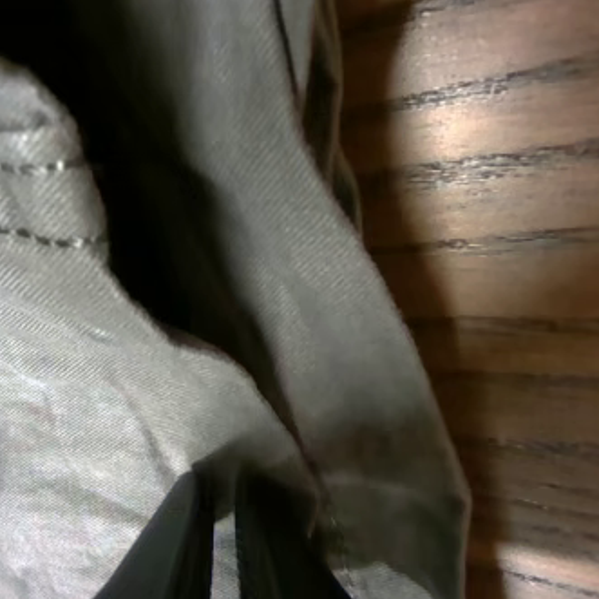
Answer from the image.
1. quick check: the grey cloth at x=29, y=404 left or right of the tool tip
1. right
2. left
2.
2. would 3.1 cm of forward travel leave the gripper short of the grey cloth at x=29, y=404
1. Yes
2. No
2.
